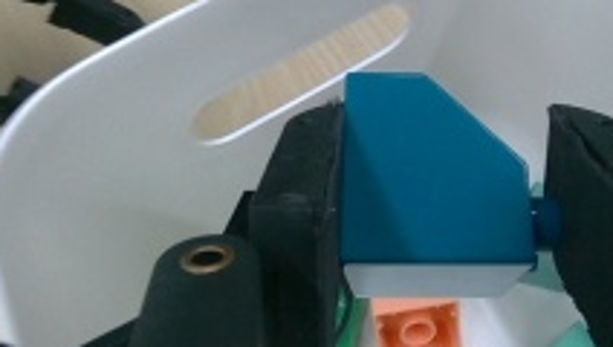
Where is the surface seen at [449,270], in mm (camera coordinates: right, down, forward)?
(22, 14, 94)

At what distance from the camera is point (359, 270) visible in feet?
0.315

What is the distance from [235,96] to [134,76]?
6.25 inches

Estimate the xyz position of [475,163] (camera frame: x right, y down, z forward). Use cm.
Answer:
(2.9, -0.2, 10.4)

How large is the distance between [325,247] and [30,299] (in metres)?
0.095

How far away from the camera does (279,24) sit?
18.4 centimetres

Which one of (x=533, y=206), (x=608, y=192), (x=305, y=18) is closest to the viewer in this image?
(x=608, y=192)

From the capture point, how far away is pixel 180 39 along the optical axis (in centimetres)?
16.9

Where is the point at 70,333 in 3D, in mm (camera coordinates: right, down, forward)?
(-53, 36, 157)

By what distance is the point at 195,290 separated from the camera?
0.067 meters

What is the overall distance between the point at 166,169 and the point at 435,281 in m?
0.127

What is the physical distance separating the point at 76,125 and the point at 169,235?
0.073 meters

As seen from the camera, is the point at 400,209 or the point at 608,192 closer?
the point at 608,192

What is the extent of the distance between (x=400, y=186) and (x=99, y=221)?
0.386 feet

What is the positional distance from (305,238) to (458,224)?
3.2 centimetres

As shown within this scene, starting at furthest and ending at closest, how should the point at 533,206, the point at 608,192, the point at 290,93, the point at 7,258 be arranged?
the point at 290,93 > the point at 7,258 > the point at 533,206 > the point at 608,192

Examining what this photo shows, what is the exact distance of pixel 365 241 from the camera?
9.6cm

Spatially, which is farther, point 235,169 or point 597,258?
point 235,169

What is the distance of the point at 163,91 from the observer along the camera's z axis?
0.181 meters

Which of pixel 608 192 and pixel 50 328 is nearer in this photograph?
pixel 608 192

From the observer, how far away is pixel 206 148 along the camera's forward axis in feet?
0.697

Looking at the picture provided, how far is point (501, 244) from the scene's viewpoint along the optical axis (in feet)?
0.305

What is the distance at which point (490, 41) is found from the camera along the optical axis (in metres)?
0.231
